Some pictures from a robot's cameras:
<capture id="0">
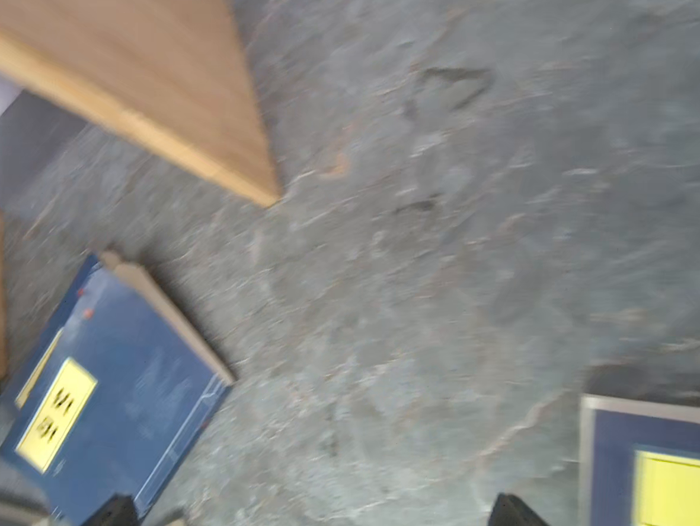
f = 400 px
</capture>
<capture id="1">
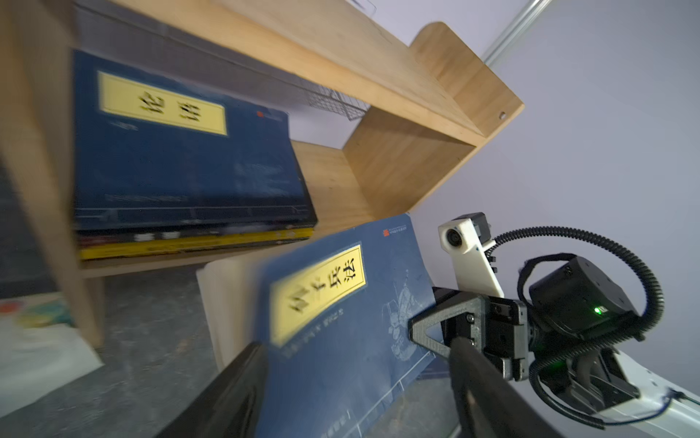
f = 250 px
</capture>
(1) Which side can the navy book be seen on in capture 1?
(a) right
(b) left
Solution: b
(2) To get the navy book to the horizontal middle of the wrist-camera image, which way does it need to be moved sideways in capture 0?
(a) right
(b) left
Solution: a
